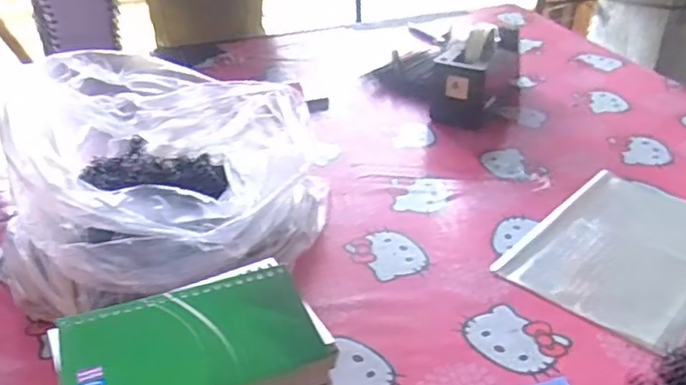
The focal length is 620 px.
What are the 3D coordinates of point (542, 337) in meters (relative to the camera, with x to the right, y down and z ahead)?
(0.177, 0.129, 0.556)

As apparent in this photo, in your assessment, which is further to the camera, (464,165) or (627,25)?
(627,25)

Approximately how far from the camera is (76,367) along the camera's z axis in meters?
0.31

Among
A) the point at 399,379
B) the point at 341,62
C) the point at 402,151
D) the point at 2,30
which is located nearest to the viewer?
the point at 399,379

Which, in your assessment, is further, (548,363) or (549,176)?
(549,176)

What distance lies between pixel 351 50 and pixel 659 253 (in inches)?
27.37

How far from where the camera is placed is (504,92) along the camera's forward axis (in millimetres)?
968

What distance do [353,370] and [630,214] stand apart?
15.27 inches

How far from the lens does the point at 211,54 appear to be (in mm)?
1206

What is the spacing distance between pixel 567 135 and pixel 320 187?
38.4 centimetres

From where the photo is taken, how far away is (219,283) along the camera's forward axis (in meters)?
0.36

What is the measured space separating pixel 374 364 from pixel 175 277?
0.18m

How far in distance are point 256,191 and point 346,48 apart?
70.7 cm

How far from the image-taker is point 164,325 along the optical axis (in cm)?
33.2

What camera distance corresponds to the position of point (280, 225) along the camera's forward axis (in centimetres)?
59.1

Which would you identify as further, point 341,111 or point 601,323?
point 341,111

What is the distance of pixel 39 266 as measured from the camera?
0.54 metres

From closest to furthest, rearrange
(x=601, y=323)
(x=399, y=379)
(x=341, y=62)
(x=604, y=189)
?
(x=399, y=379) < (x=601, y=323) < (x=604, y=189) < (x=341, y=62)

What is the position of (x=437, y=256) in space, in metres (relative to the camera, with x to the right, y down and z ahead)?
(0.099, 0.067, 0.658)

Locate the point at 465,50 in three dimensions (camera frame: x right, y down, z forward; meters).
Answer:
(0.173, -0.201, 0.898)

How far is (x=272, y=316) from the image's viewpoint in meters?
0.34

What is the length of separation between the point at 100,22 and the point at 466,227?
0.61m

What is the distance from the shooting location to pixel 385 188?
771 millimetres
